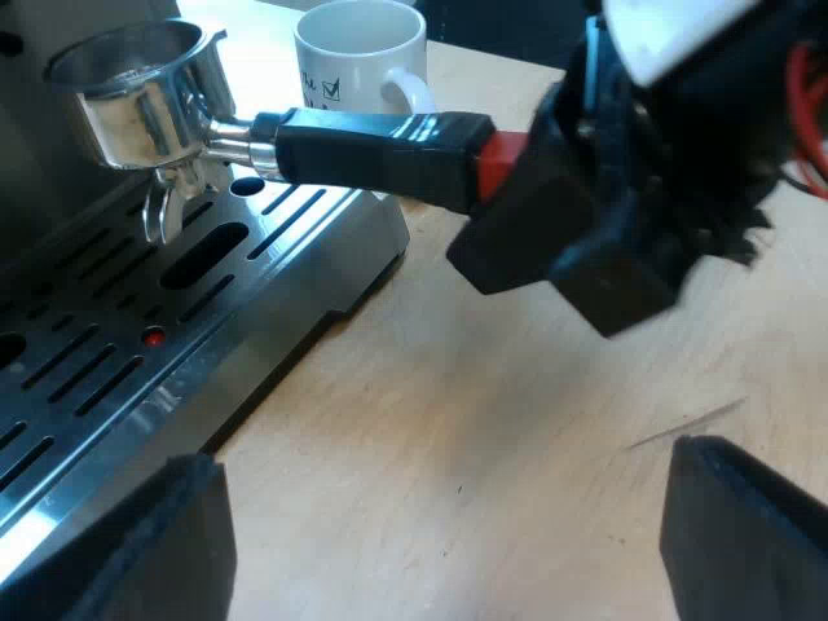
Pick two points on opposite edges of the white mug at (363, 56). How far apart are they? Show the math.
Actual span ≈ 7.8 cm
Opposite edges: (296, 56), (426, 56)
Apparent span = 426 - 296 = 130 px
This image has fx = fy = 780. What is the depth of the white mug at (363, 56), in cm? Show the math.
Distance = focal length · actual span / apparent span = 780 · 7.8 / 130 = 46.8 cm
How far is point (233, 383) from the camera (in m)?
0.35
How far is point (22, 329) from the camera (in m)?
0.35
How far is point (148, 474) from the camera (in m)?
0.32
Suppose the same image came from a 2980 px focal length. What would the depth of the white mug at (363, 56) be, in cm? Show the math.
Distance = focal length · actual span / apparent span = 2980 · 7.8 / 130 = 178.8 cm
